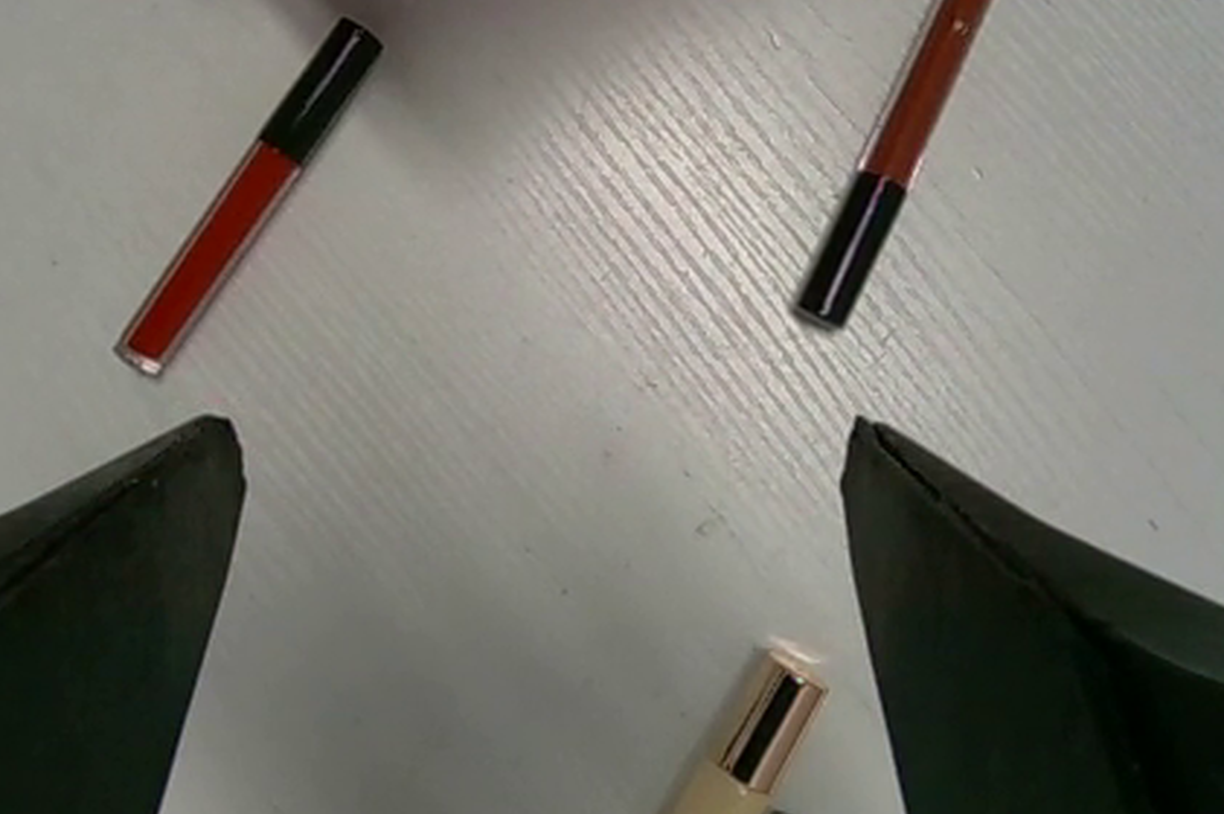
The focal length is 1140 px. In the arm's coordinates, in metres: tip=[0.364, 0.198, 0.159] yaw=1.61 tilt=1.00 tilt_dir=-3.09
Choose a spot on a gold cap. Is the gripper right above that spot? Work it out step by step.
Gold cap: pixel (783, 696)
Spot straight below the gripper: (572, 450)
Offset right in the image ≈ 0.052 m
Offset up in the image ≈ -0.059 m
Image right, in the arm's axes = (cos(yaw), sin(yaw)) = (cos(1.61), sin(1.61)) = (-0.039, 0.999)
Image up, in the arm's axes = (-sin(yaw), cos(yaw)) = (-0.999, -0.039)
Move = offset right * image right + offset up * image up = 0.052 * (-0.039, 0.999) + (-0.059) * (-0.999, -0.039) = (0.057, 0.054) m
New position = tip + move = (0.364, 0.198) + (0.057, 0.054) = (0.421, 0.252) m
Distance to move = sqrt(0.057^2 + 0.054^2) = 0.079 m
Lined up (within 0.02 m)? 0.079 >= 0.02, so no
